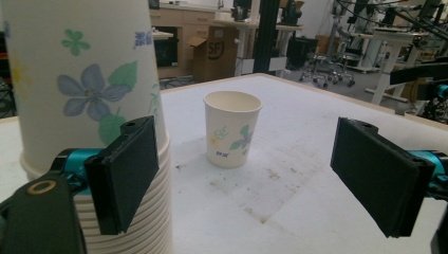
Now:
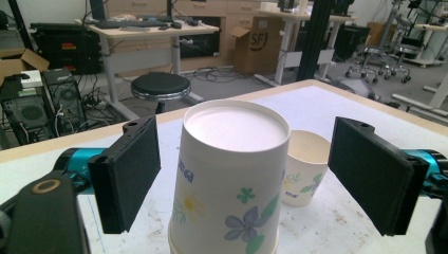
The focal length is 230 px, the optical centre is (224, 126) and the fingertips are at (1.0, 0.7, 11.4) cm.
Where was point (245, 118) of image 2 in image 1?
out of view
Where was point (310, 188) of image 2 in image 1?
[239, 144]
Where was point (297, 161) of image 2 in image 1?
[219, 111]
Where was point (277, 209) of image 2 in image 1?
[140, 85]
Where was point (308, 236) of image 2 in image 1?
[238, 192]
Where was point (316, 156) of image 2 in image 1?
[241, 106]
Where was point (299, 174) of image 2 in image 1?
[225, 127]
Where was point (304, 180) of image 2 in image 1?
[231, 134]
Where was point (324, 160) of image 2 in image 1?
[248, 109]
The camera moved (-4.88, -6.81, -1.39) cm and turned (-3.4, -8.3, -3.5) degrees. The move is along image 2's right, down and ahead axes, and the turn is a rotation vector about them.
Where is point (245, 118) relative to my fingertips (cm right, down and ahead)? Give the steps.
Same point in image 1: out of view, so can't triangulate
Depth by eye ≈ 12.3 cm
Right of the camera = (x - centre x) · depth / focal length = (245 - 224) · 12.3 / 230 = 1.1 cm
Down from the camera = (y - centre y) · depth / focal length = (118 - 126) · 12.3 / 230 = -0.4 cm
Offset = (right, down, depth) - fingertips = (1.1, -0.4, 12.3) - (1.0, 0.7, 11.4) = (0.1, -1.1, 0.9) cm
Between the fingers? maybe
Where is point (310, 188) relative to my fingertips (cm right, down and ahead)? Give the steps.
Same point in image 1: (239, 144)
Lens distortion: small
Corrected for the turn = (239, 144) rotated by (3.4, 8.3, 3.5) degrees = (272, 132)
Parallax in y = 132 - 188 = -56 px
Pixels from centre = 132 - 126 = 6 px
Depth = (focal length · move down - pixels from centre · move ahead) / parallax = (230 · (-6.81) - 6 · (-1.39)) / (-56) = (-1566.3 - (-8.34)) / (-56) = -1557.96 / (-56) = 27.8 cm
Right of the camera = (x - centre x) · depth / focal length = (310 - 224) · 27.8 / 230 = 10.4 cm
Down from the camera = (y - centre y) · depth / focal length = (188 - 126) · 27.8 / 230 = 7.5 cm
Offset = (right, down, depth) - fingertips = (10.4, 7.5, 27.8) - (1.0, 0.7, 11.4) = (9.4, 6.8, 16.4) cm
Between the fingers? no
